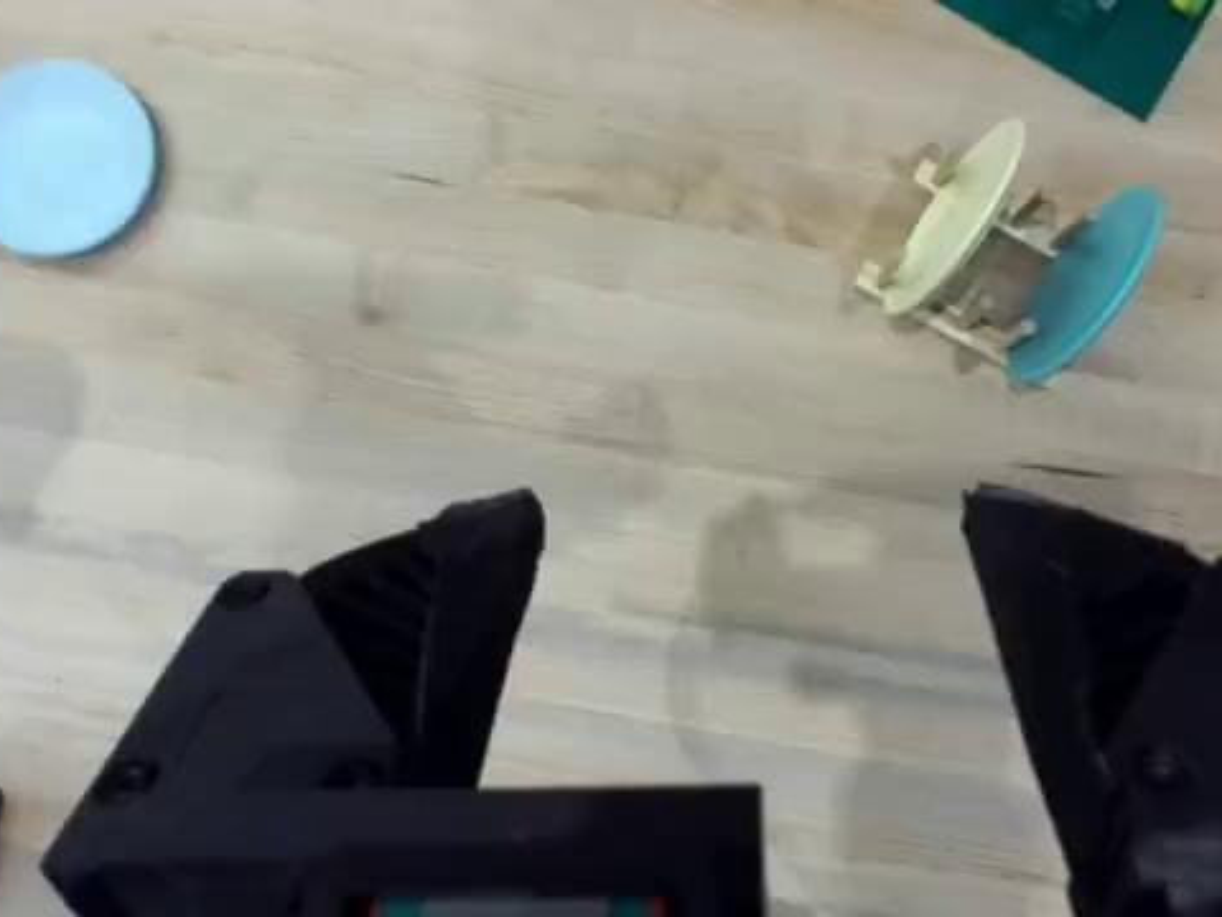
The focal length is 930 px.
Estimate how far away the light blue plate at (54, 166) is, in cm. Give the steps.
True span ≈ 11.5 cm
Edge pixels: (54, 62), (54, 255)
Span in the image = 255 - 62 = 193 px
Distance = focal length × true span / span in the image = 930 × 11.5 / 193 = 55.4 cm
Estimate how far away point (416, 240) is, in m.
0.54
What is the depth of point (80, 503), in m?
0.53
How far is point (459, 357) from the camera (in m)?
0.53
